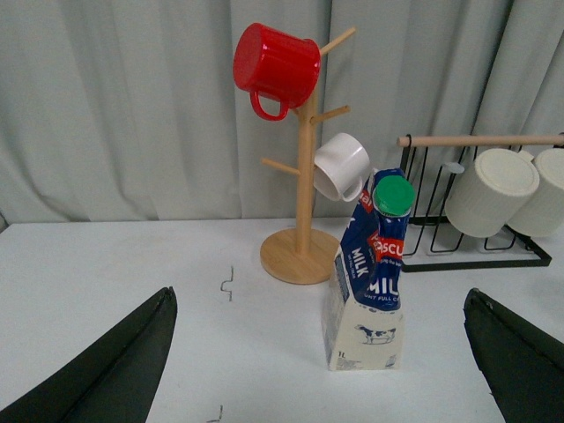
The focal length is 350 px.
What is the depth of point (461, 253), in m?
0.532
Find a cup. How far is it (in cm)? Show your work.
Pixel: (277, 65)
Edge pixels: (260, 116), (286, 34)
Apparent size = √((286 − 260)² + (116 − 34)²) = 86 px
True size ≈ 8.1 cm
Depth = focal length × true size / apparent size = 350 × 8.1 / 86 = 33.0 cm
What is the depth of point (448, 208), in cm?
48.3
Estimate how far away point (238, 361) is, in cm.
37.4
